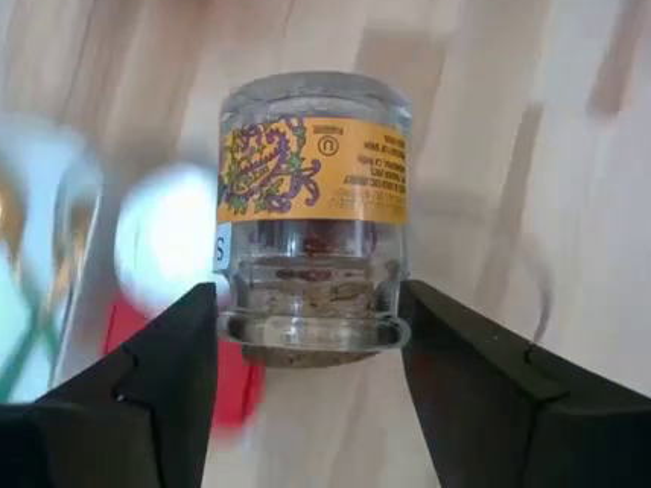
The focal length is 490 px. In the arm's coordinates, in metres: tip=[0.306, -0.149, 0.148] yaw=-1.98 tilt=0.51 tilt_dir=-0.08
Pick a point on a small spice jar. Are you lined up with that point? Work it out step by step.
Small spice jar: pixel (312, 212)
Spot straight below the gripper: (314, 304)
Offset right in the picture ≈ 0.001 m
Offset up in the picture ≈ 0.017 m
Picture right, in the arm's axes = (cos(yaw), sin(yaw)) = (cos(-1.98), sin(-1.98)) = (-0.398, -0.917)
Picture up, in the arm's axes = (-sin(yaw), cos(yaw)) = (0.917, -0.398)
Move = offset right * picture right + offset up * picture up = 0.001 * (-0.398, -0.917) + 0.017 * (0.917, -0.398) = (0.015, -0.008) m
Target = tip + move = (0.306, -0.149) + (0.015, -0.008) = (0.321, -0.157) m
Distance to move = sqrt(0.015^2 + (-0.008)^2) = 0.017 m
Lined up (within 0.02 m)? 0.017 < 0.02, so yes
